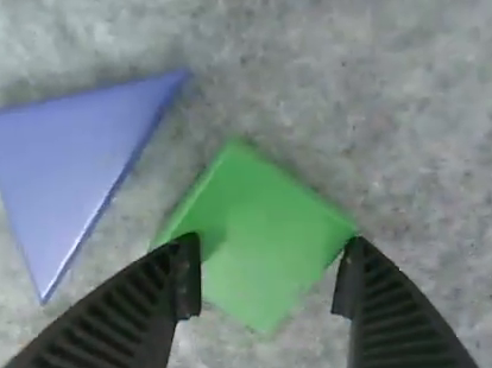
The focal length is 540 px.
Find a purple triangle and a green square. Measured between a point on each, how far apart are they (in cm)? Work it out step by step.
Purple triangle: at (68, 160), depth ≈ 12.2 cm
Green square: at (258, 224), depth ≈ 12.3 cm
Difference in the image plane ≈ 4.6 cm
Depth difference = 12.3 - 12.2 = 0.1 cm
Total distance = √(difference in the image plane² + depth difference²) = √(4.6² + 0.1²) = 4.6 cm
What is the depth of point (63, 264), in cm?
13.0
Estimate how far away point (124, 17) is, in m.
0.119
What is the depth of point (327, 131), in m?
0.124
